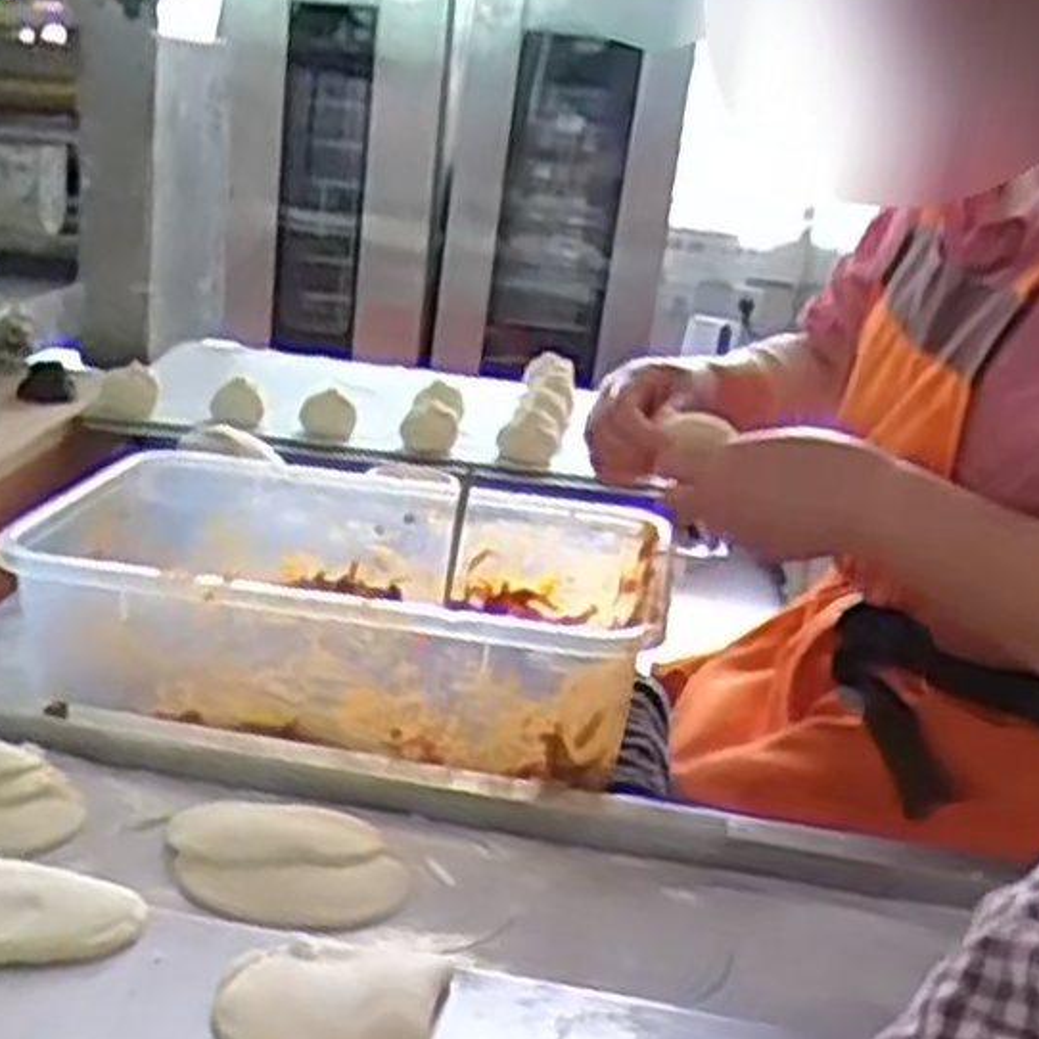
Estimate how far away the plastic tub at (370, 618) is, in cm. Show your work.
Edge pixels: (0, 551), (654, 639)
Real size: about 42.8 cm
Size in the image = sqrt((654 - 0)^2 + (639 - 551)^2) = 660 px
Focal length: about 1430 px
Distance = focal length * real size / size in the image = 1430 * 42.8 / 660 = 92.7 cm
